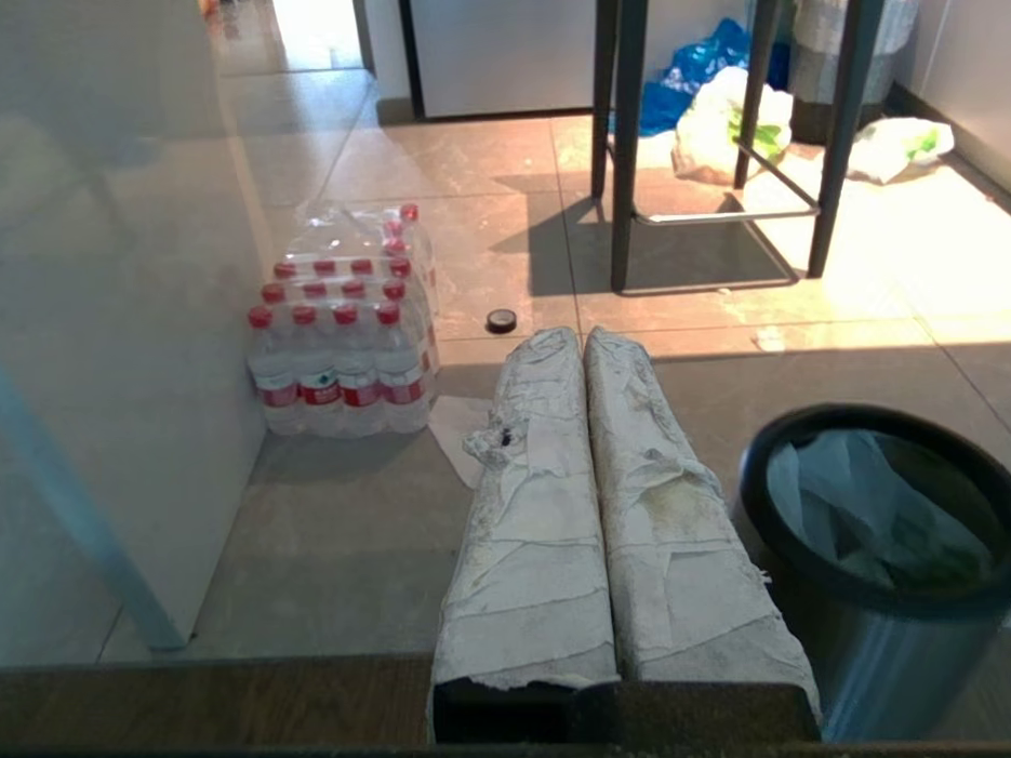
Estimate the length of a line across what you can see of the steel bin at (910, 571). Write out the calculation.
Real span ~ 24.3 cm
Endpoints: (853, 405), (954, 699)
Span in pixels = sqrt((954 - 853)**2 + (699 - 405)**2) = 311 px
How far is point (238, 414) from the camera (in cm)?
99.8
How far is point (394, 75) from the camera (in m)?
2.121
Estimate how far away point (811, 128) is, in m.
1.858
